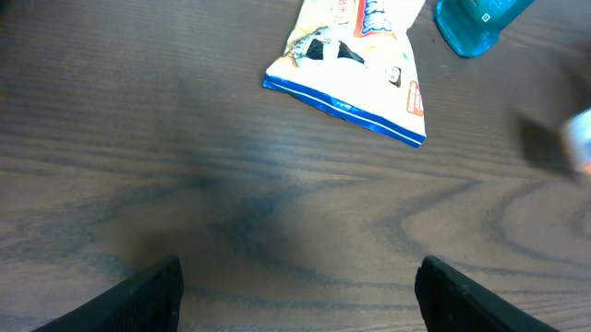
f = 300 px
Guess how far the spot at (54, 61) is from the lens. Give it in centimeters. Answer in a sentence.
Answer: Looking through the camera, the spot at (54, 61) is about 19.5 cm away.
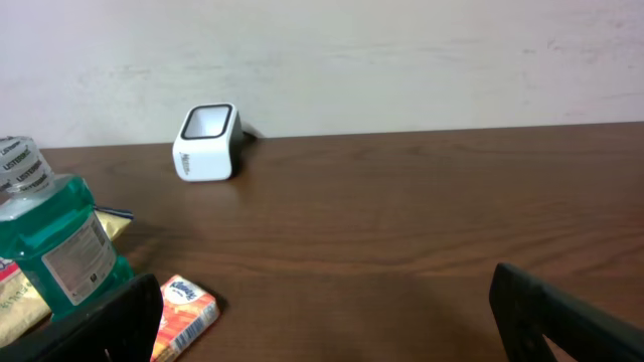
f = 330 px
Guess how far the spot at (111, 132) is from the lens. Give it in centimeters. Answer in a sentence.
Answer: Looking through the camera, the spot at (111, 132) is about 65.1 cm away.
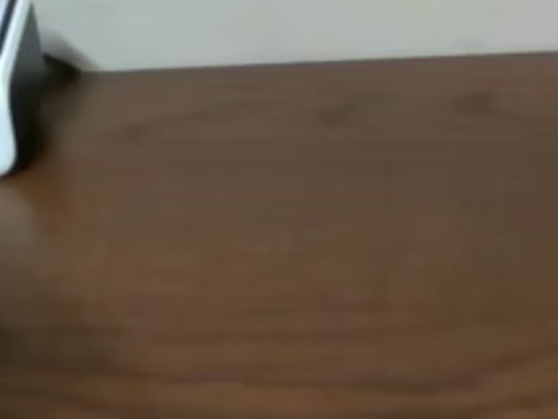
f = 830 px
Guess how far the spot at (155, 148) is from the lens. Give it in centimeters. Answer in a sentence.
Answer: Looking through the camera, the spot at (155, 148) is about 51.1 cm away.
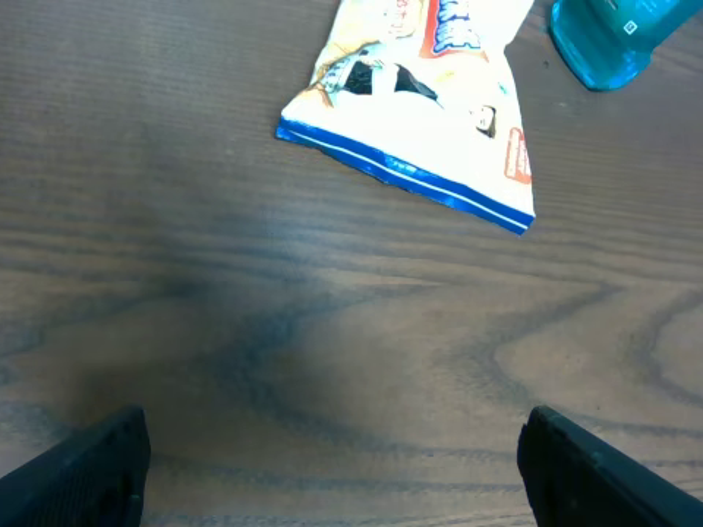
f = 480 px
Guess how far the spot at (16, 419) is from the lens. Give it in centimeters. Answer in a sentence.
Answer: Looking through the camera, the spot at (16, 419) is about 15.4 cm away.
